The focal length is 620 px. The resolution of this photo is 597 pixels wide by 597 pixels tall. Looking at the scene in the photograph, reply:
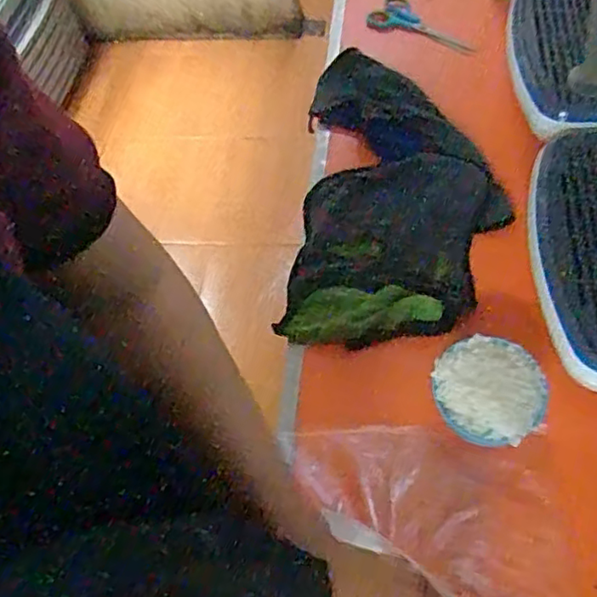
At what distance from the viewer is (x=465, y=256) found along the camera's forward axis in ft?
2.025

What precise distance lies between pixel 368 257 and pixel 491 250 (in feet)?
0.413

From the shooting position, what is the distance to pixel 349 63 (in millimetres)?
729

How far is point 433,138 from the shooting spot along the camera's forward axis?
0.660 meters

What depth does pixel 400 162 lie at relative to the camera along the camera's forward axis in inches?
26.32

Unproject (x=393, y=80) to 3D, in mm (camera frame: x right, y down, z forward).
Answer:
(112, -254, 694)

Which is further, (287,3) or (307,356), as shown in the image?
(287,3)

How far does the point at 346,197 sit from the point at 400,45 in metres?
0.318

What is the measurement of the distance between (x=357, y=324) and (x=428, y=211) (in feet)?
0.516

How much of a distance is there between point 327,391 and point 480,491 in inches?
6.07

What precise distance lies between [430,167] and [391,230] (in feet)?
0.283

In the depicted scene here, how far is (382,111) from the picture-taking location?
2.279 ft

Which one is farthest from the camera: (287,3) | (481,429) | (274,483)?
(287,3)

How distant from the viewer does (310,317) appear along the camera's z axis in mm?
589

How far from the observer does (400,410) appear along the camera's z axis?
54.2 centimetres

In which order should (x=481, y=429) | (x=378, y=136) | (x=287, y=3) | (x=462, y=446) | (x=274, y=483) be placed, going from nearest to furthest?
(x=274, y=483)
(x=481, y=429)
(x=462, y=446)
(x=378, y=136)
(x=287, y=3)

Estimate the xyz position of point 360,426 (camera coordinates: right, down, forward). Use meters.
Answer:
(0.056, 0.110, 0.541)

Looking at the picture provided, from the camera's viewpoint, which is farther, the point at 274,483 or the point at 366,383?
the point at 366,383

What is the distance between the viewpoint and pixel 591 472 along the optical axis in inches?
19.53

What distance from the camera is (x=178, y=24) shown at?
1.972 m

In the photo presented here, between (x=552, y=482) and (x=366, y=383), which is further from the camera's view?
(x=366, y=383)

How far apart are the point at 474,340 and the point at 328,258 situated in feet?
0.613

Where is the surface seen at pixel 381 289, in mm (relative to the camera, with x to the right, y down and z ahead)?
(83, -10, 594)
